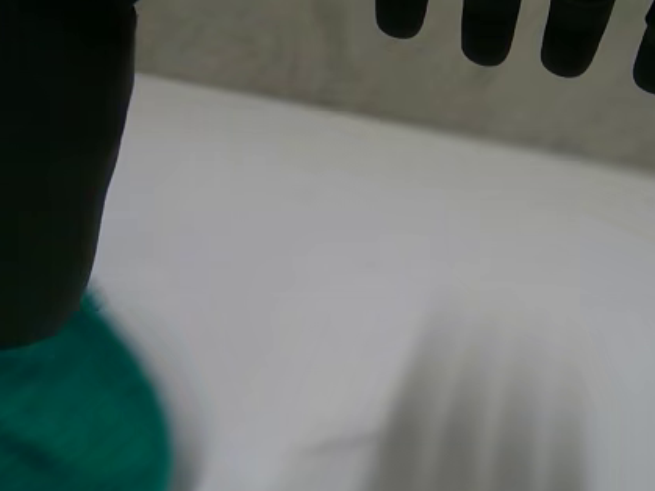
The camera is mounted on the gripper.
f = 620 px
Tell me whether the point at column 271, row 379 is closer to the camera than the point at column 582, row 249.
yep
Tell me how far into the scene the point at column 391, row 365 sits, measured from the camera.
32.1 centimetres
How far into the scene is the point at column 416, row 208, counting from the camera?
50.5 centimetres
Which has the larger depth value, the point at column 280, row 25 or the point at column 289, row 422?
the point at column 280, row 25
